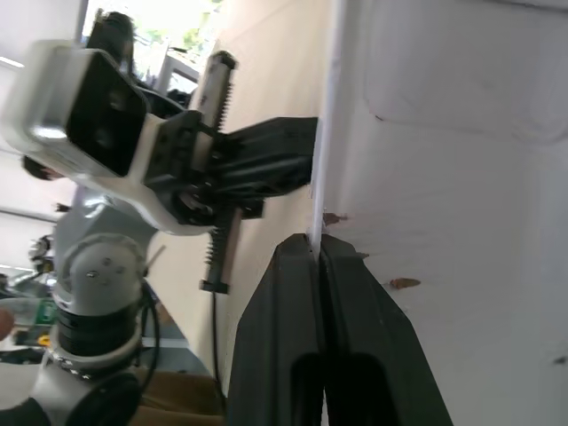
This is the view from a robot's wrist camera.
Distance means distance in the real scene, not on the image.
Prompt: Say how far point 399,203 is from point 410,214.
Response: 0.5 cm

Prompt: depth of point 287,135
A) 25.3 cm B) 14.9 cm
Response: B) 14.9 cm

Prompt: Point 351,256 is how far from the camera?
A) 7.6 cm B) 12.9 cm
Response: A) 7.6 cm

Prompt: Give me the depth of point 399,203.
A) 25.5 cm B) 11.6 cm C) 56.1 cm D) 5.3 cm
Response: B) 11.6 cm

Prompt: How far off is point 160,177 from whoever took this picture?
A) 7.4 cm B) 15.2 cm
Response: B) 15.2 cm

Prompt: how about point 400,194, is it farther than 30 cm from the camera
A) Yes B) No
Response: B) No

